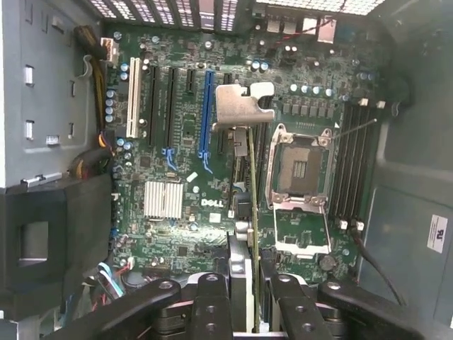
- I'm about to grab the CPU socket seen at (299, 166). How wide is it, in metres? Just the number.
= 0.076
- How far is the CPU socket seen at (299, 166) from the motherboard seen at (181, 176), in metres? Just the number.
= 0.140
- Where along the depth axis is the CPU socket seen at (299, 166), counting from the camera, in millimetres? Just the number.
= 331
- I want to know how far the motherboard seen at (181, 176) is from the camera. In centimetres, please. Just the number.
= 32.9
